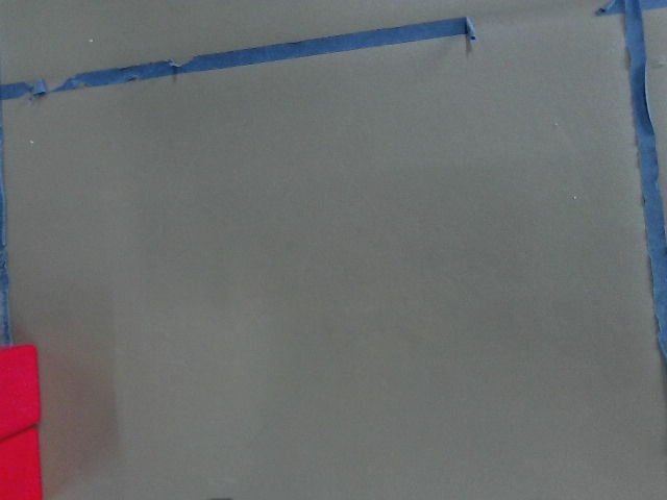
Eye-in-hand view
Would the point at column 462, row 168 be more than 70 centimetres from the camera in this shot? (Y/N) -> N
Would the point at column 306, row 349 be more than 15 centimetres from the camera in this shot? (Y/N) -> Y
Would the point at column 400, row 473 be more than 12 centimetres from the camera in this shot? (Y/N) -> Y
